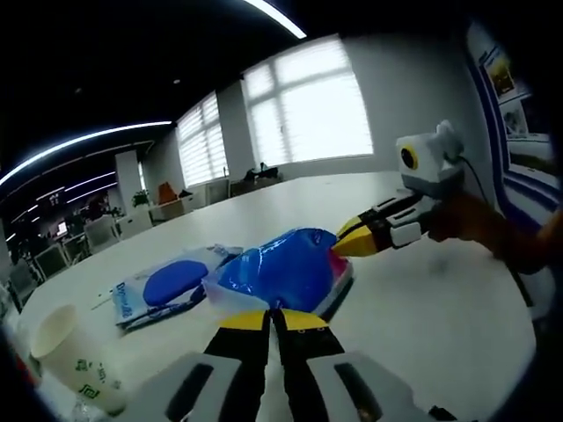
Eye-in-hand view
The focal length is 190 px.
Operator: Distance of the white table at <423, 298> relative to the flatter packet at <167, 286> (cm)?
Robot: 32.1
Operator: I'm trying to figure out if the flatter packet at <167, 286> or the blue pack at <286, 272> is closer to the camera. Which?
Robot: blue pack
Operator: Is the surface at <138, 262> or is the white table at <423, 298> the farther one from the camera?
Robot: surface at <138, 262>
